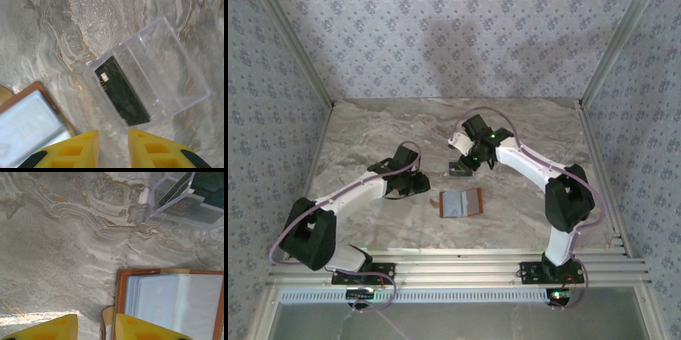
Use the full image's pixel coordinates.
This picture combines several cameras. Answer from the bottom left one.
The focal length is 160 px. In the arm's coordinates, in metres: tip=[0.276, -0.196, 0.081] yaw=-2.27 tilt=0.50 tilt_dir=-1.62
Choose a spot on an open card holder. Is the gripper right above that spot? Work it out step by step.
Open card holder: pixel (174, 307)
Going straight down, the gripper lands at: (68, 288)
Gap right in the picture ≈ 0.129 m
Gap up in the picture ≈ -0.038 m
Picture right, in the arm's axes = (cos(yaw), sin(yaw)) = (cos(-2.27), sin(-2.27)) = (-0.644, -0.765)
Picture up, in the arm's axes = (-sin(yaw), cos(yaw)) = (0.765, -0.644)
Move = gap right · picture right + gap up · picture up = 0.129 · (-0.644, -0.765) + (-0.038) · (0.765, -0.644) = (-0.112, -0.074) m
Target = tip + move = (0.276, -0.196) + (-0.112, -0.074) = (0.164, -0.270) m
Length of the move = √((-0.112)² + (-0.074)²) = 0.134 m
Lined up (within 0.02 m)? 0.134 ≥ 0.02, so no
